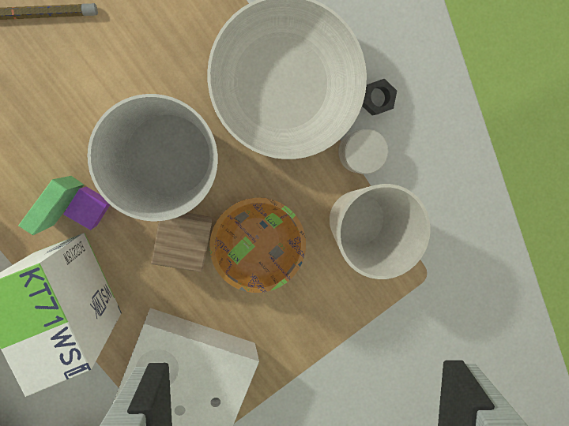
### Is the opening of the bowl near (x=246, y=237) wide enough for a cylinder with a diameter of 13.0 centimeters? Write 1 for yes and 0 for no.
0

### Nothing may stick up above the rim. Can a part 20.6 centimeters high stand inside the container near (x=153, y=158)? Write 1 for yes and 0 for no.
0

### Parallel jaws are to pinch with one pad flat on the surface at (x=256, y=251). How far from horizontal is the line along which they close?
90°.

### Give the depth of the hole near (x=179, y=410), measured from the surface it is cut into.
0.5 centimeters.

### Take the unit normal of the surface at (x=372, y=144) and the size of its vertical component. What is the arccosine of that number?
0°.

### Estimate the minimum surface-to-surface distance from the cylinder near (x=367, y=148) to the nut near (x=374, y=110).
1.8 centimeters.

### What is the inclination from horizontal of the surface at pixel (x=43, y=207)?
0°.

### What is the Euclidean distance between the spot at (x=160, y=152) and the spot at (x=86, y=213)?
9.1 centimeters.

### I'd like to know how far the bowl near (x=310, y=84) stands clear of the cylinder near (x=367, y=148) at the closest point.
1.0 centimeters.

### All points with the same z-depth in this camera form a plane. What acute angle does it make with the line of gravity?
79°.

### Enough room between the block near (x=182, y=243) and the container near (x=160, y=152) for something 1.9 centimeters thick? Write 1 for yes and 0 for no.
0

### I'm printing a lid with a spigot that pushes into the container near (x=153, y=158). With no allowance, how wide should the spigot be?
8.7 centimeters.

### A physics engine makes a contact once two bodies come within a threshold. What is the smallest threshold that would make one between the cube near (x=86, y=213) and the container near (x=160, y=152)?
3.1 centimeters.

